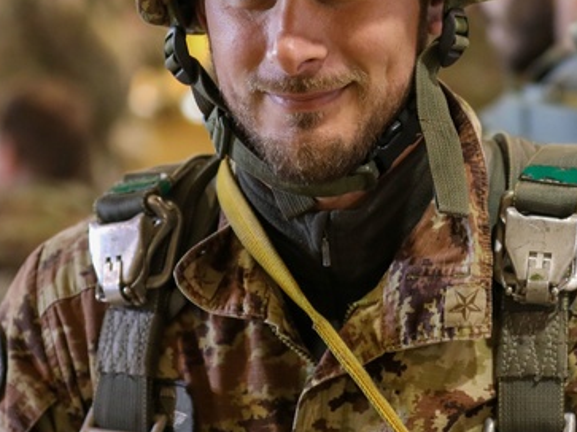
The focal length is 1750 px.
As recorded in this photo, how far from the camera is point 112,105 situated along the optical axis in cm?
517

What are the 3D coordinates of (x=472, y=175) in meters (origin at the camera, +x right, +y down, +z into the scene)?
(0.16, -0.03, 1.49)

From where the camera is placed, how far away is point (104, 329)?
1544 mm

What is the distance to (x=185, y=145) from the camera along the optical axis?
6.05m

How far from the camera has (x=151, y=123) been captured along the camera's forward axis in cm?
613

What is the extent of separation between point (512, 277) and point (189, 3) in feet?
1.39

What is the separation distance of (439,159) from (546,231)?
0.11 metres

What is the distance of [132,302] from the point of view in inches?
60.0

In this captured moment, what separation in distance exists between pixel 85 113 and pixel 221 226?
8.27 feet

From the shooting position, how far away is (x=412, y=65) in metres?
1.50

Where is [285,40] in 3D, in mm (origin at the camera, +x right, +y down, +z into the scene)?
(-3, -141, 1412)

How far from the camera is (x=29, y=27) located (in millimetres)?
5060

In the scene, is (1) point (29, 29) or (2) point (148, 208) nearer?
(2) point (148, 208)

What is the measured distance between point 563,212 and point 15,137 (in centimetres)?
248

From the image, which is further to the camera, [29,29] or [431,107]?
[29,29]

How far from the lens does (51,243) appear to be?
1.63m

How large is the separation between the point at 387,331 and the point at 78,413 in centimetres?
31

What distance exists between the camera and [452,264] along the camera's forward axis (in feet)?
4.75

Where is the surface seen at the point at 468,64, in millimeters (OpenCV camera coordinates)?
(363, -308, 3534)

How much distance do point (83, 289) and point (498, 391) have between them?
399mm
